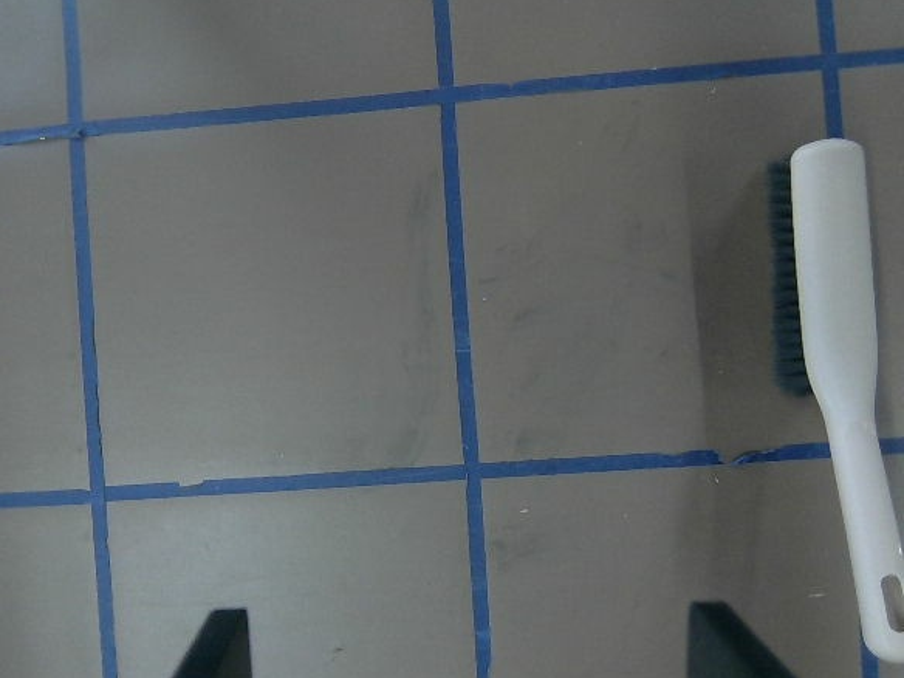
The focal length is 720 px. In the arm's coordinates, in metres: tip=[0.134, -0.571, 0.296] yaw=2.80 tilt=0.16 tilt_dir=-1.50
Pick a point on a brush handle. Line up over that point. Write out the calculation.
Brush handle: at (833, 254)
Spot straight below the gripper: (464, 477)
Offset right in the image ~ 0.205 m
Offset up in the image ~ 0.125 m
Image right, in the arm's axes = (cos(yaw), sin(yaw)) = (cos(2.80), sin(2.80)) = (-0.942, 0.335)
Image up, in the arm's axes = (-sin(yaw), cos(yaw)) = (-0.335, -0.942)
Move = offset right * image right + offset up * image up = 0.205 * (-0.942, 0.335) + 0.125 * (-0.335, -0.942) = (-0.235, -0.049) m
Goal = tip + move = (0.134, -0.571) + (-0.235, -0.049) = (-0.101, -0.620) m
Distance to move = sqrt((-0.235)**2 + (-0.049)**2) = 0.240 m
Already lined up (within 0.02 m)? 0.240 >= 0.02, so no
